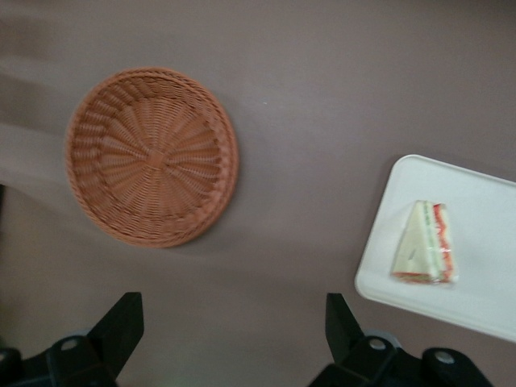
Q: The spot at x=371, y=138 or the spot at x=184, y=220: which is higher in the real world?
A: The spot at x=184, y=220
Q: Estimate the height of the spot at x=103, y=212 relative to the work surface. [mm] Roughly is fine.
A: 40 mm
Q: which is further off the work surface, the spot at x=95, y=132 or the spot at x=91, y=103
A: The spot at x=91, y=103
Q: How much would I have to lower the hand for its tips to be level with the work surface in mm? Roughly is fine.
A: 399 mm
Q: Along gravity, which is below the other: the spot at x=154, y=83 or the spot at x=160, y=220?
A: The spot at x=160, y=220
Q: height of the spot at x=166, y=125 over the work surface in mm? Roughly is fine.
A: 16 mm
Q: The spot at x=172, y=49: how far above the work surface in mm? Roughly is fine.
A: 0 mm
